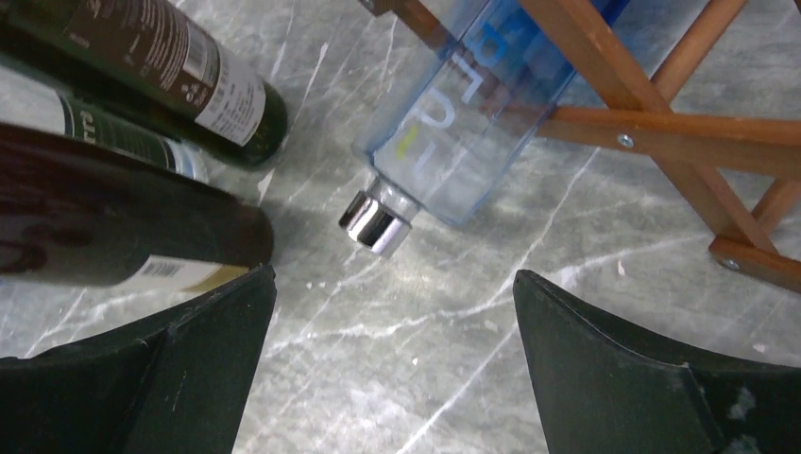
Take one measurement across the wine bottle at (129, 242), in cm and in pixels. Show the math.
Physical span ≈ 6.9 cm
Edges: (125, 288), (139, 160)
Span in pixels = √((139 − 125)² + (288 − 160)²) = 129 px
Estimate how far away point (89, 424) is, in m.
0.064
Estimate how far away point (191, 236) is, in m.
0.234
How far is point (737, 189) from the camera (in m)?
0.231
